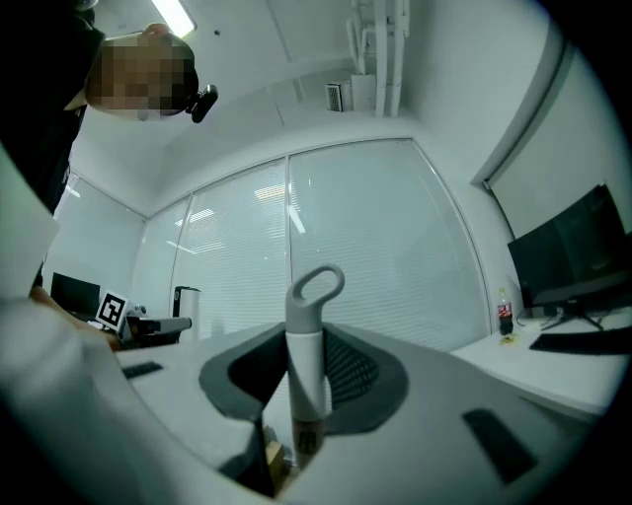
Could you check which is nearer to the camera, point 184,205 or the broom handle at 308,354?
The broom handle at 308,354.

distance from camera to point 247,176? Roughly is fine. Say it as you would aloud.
One thousand two hundred fourteen millimetres.

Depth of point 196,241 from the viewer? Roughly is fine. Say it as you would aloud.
One thousand one hundred six millimetres.

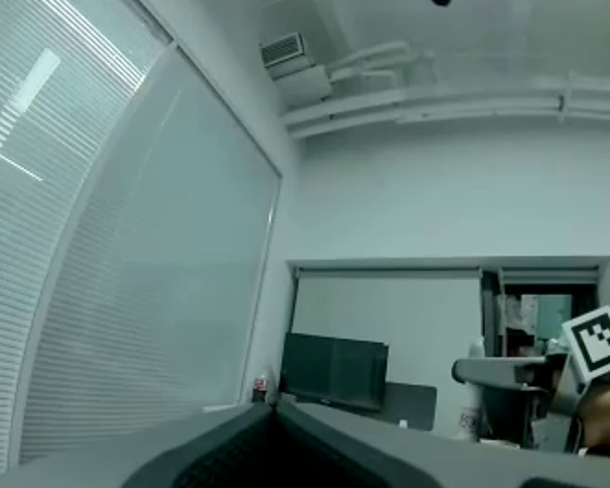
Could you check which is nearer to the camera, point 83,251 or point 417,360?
Point 83,251.

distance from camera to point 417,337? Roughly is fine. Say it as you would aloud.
One thousand six hundred six millimetres.

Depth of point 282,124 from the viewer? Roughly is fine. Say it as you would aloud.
Two thousand ninety-six millimetres.

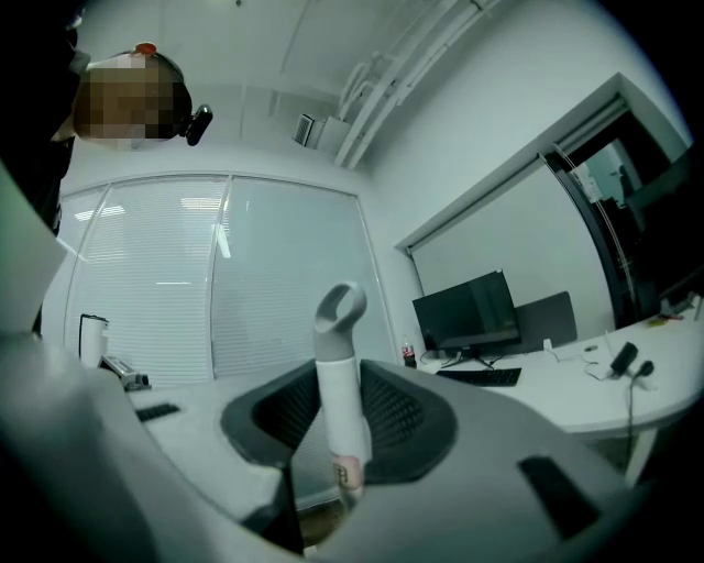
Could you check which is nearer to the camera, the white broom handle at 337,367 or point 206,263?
The white broom handle at 337,367.

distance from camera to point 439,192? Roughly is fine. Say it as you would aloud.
One thousand thirty-four millimetres.

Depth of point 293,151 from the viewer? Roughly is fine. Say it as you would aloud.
One thousand three hundred ninety millimetres.

